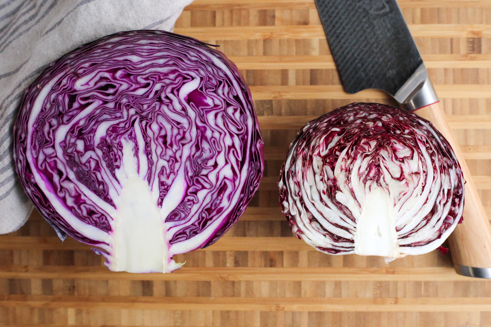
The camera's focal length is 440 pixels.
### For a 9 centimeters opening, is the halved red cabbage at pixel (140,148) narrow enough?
No.

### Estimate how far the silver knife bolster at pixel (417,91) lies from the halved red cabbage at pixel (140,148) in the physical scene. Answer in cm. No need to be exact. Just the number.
19

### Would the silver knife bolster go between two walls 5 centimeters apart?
Yes.

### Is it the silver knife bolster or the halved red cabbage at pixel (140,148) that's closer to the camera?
halved red cabbage

